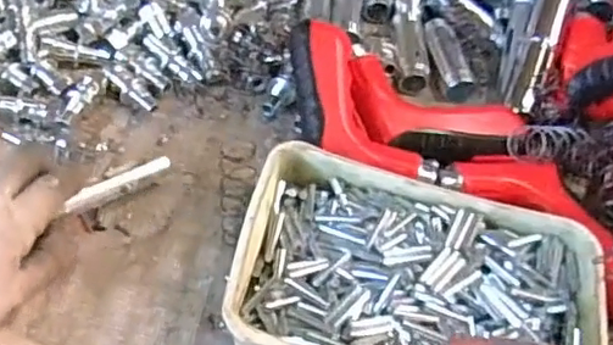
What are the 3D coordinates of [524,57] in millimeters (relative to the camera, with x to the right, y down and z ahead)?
(158, -86, 535)

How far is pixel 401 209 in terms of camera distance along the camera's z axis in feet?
1.43

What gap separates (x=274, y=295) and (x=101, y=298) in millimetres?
100

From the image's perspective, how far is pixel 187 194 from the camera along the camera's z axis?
0.45 meters

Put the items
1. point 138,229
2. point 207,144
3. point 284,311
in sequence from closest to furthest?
point 284,311, point 138,229, point 207,144

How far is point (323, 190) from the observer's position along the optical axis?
0.44m

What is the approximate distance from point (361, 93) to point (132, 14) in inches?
7.20

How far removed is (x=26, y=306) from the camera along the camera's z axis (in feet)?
1.25

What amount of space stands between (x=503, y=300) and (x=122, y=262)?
22.1 centimetres

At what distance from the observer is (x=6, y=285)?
0.34 metres

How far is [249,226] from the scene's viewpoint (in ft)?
1.29

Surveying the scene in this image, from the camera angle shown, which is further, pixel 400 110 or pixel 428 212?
pixel 400 110

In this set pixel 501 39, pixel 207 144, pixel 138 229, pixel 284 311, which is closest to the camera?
pixel 284 311

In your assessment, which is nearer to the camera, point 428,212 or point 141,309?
point 141,309

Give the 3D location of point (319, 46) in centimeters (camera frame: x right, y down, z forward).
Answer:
(0.8, -8.6, 47.0)

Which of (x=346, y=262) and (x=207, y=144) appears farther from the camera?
(x=207, y=144)

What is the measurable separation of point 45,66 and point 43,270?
0.17 metres

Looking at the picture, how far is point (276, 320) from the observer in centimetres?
38.1

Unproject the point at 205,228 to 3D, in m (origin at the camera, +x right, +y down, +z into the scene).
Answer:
(-0.065, 0.035, 0.432)

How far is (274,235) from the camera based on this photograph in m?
0.41

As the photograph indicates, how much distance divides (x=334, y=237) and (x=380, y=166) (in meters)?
0.06

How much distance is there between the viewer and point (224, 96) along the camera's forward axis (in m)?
0.50

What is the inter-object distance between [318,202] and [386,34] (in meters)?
0.20
